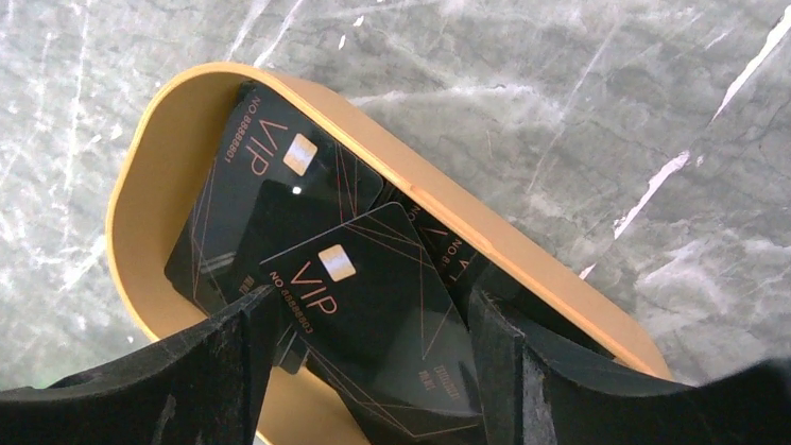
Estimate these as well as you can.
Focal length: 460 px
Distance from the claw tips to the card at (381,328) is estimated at 10 mm.
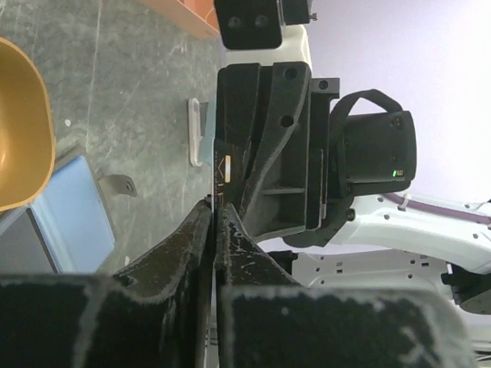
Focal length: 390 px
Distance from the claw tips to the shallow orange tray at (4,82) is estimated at 198 mm.
